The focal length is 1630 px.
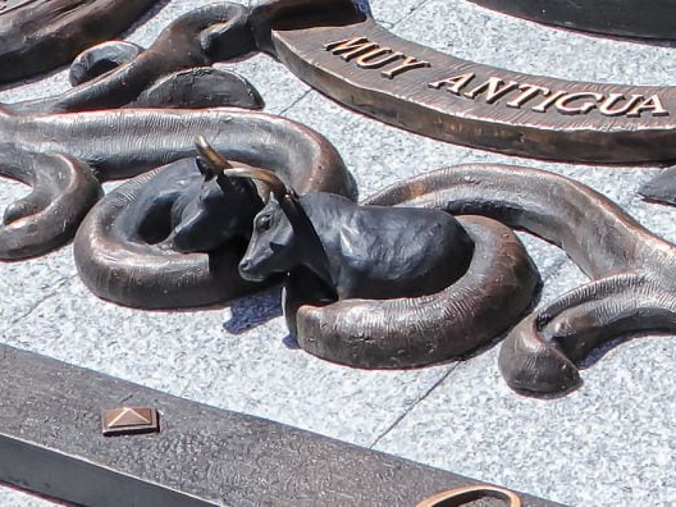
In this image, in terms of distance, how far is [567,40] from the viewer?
133 inches

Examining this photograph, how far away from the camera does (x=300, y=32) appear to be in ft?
11.3

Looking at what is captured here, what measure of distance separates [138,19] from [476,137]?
103 centimetres

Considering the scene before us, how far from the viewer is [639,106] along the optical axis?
9.82 feet

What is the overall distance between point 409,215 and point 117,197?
61cm

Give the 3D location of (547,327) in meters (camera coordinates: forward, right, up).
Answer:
(2.54, 0.32, -0.11)

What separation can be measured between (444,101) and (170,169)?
55 cm

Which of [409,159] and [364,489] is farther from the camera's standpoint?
[409,159]

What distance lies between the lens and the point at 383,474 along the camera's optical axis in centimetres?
227

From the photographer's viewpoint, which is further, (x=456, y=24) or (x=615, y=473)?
(x=456, y=24)

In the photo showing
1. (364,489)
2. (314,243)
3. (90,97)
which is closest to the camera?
(364,489)

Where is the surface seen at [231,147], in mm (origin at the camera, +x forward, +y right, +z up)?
(3084, -202, 200)

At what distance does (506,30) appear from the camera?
345cm

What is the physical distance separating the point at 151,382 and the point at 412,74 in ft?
3.02

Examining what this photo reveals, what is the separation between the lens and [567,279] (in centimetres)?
272

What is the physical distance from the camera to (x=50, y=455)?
2.43 meters

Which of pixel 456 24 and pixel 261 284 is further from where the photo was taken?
pixel 456 24

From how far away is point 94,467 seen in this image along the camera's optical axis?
2.38m

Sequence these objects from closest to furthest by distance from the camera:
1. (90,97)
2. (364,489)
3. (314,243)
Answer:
(364,489) < (314,243) < (90,97)

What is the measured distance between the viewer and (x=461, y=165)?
9.48 feet

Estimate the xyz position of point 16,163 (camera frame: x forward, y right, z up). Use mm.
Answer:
(3235, -639, 179)

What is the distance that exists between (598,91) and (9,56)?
1.30 m

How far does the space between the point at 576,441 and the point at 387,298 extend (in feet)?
1.32
